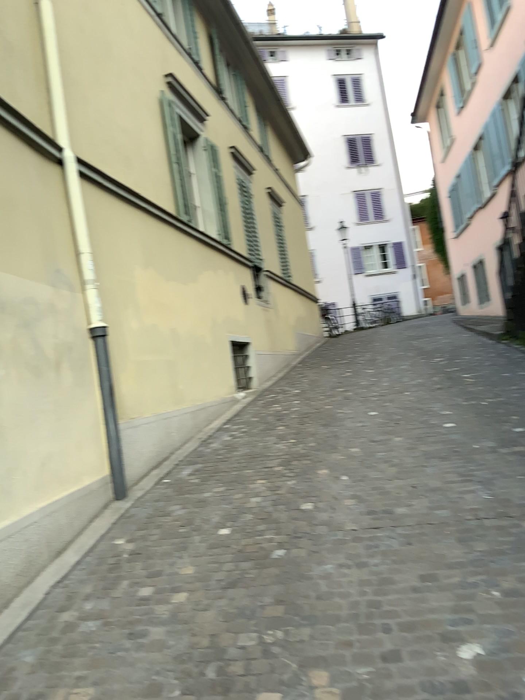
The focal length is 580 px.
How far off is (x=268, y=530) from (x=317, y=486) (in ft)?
2.64

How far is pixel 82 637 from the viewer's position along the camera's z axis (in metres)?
2.71

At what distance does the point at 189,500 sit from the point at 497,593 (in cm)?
243

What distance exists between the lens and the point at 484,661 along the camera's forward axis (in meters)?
2.18

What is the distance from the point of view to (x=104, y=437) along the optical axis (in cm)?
472

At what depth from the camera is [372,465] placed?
15.4 feet

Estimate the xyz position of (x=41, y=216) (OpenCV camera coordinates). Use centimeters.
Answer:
(-162, -96, 425)

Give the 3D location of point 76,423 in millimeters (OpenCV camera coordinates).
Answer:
(-1368, 555, 4258)

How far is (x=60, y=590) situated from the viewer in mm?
3213

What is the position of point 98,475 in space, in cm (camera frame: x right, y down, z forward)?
(-127, 98, 446)

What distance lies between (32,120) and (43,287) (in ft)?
4.56

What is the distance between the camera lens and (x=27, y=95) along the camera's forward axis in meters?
4.45

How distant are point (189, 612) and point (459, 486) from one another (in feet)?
6.88

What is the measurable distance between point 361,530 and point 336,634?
41.9 inches

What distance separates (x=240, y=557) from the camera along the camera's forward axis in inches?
131

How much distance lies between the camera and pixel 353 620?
256cm

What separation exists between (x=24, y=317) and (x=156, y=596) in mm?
1927

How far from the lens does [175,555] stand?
3.47m
